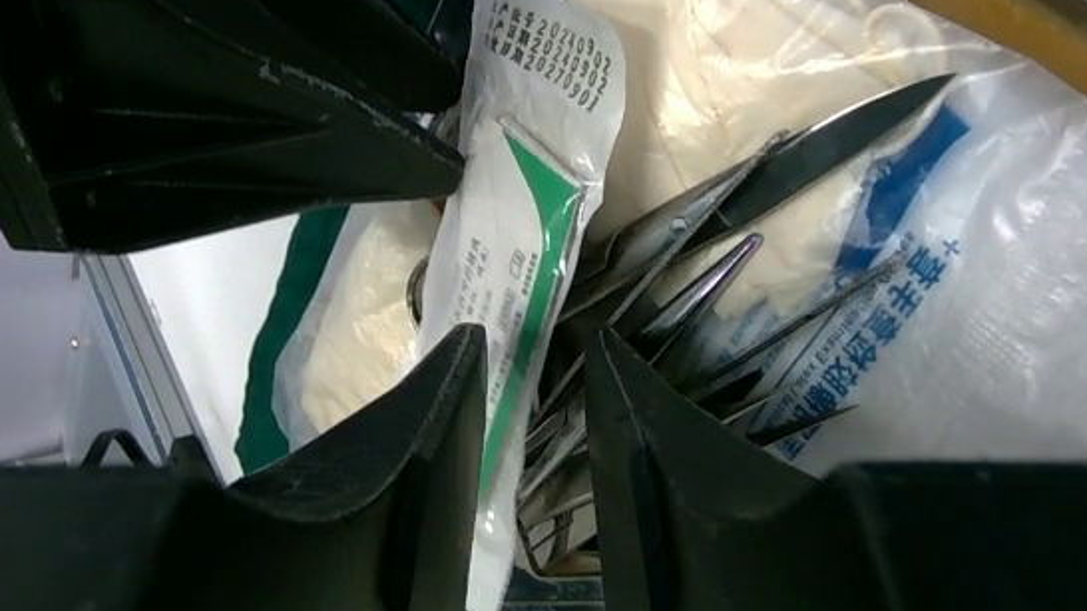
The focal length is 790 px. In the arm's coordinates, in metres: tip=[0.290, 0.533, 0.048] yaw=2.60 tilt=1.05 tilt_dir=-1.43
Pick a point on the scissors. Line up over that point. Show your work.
Scissors: at (538, 604)
Spot straight below the gripper: (522, 330)
Error right in the image ≈ -0.005 m, ignoring height (the point only appears right of the landing spot because of the viewpoint)
Error up in the image ≈ -0.063 m
Image right, in the arm's axes = (cos(yaw), sin(yaw)) = (cos(2.60), sin(2.60)) = (-0.857, 0.516)
Image up, in the arm's axes = (-sin(yaw), cos(yaw)) = (-0.516, -0.857)
Move = error right * image right + error up * image up = -0.005 * (-0.857, 0.516) + (-0.063) * (-0.516, -0.857) = (0.037, 0.051) m
New position = tip + move = (0.290, 0.533) + (0.037, 0.051) = (0.327, 0.584) m
Length of the move = sqrt(0.037^2 + 0.051^2) = 0.063 m
Lined up before the move (within 0.02 m)? 0.063 >= 0.02, so no
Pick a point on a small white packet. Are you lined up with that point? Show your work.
Small white packet: at (544, 100)
Spot straight below the gripper: (522, 330)
Error right in the image ≈ 0.003 m
Error up in the image ≈ 0.044 m
Image right, in the arm's axes = (cos(yaw), sin(yaw)) = (cos(2.60), sin(2.60)) = (-0.857, 0.516)
Image up, in the arm's axes = (-sin(yaw), cos(yaw)) = (-0.516, -0.857)
Move = error right * image right + error up * image up = 0.003 * (-0.857, 0.516) + 0.044 * (-0.516, -0.857) = (-0.025, -0.036) m
New position = tip + move = (0.290, 0.533) + (-0.025, -0.036) = (0.265, 0.497) m
Length of the move = sqrt((-0.025)^2 + (-0.036)^2) = 0.044 m
Lined up (within 0.02 m)? 0.044 >= 0.02, so no
